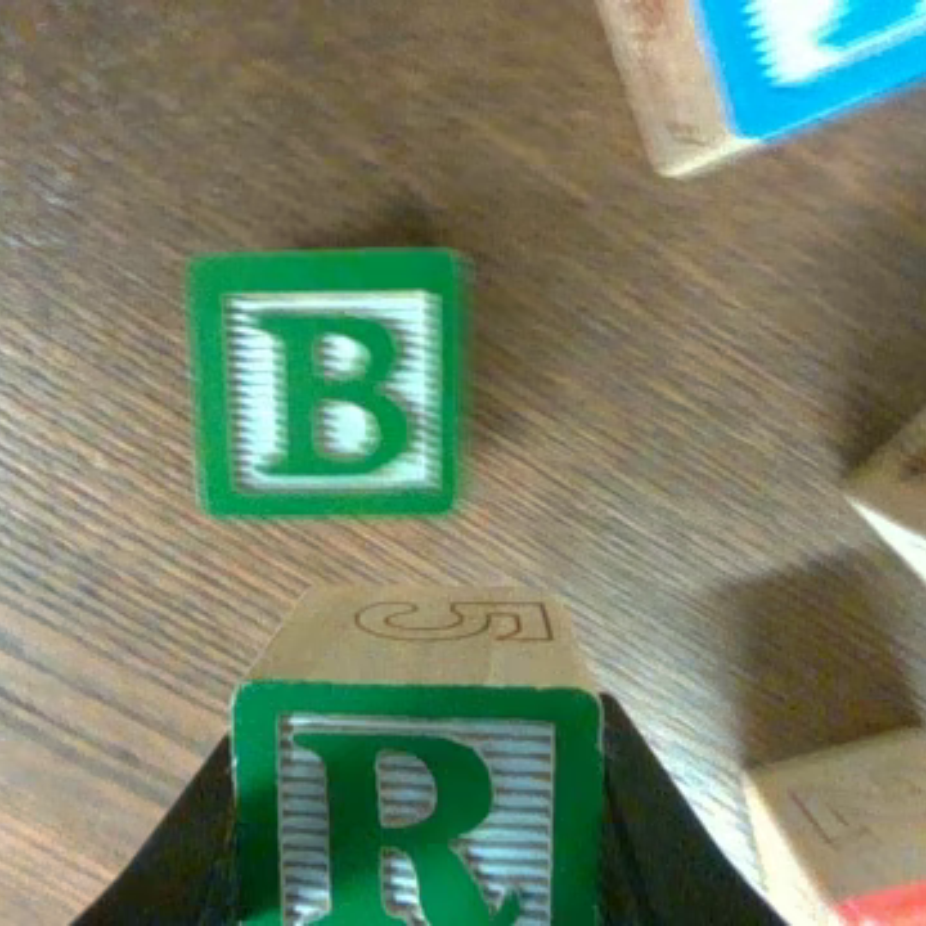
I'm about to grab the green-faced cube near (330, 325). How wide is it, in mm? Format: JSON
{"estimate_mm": 30}

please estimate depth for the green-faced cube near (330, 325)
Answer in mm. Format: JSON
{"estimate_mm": 93}

